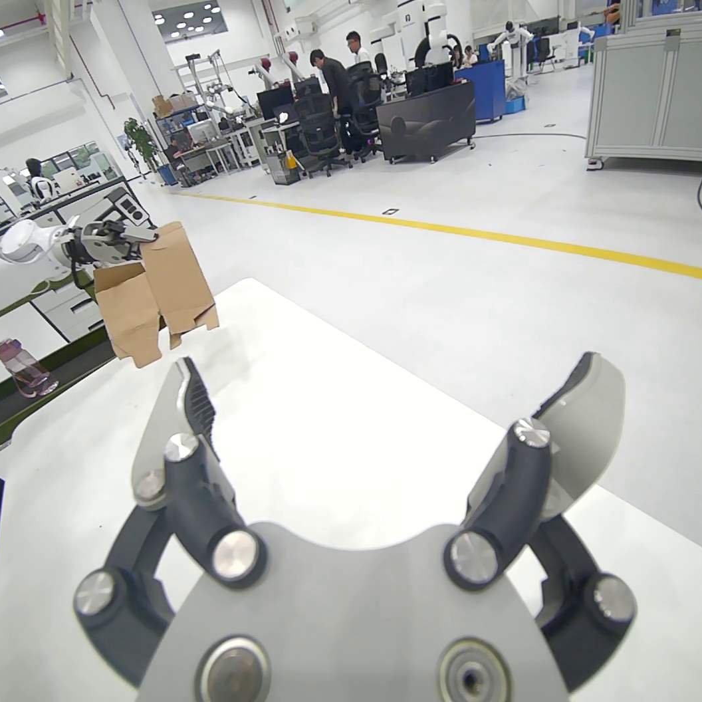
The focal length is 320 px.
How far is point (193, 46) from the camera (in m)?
3.957
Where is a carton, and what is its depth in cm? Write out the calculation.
Location: (169, 288)
Endpoints: (103, 318), (202, 274)
Size in the image = sqrt((202 - 103)**2 + (318 - 274)**2) = 108 px
Real size ~ 18.4 cm
Distance = focal length * real size / size in the image = 320 * 18.4 / 108 = 54.5 cm
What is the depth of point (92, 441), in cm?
49.1
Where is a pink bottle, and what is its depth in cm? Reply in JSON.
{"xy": [32, 379], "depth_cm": 82.8}
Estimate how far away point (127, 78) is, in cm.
323.8
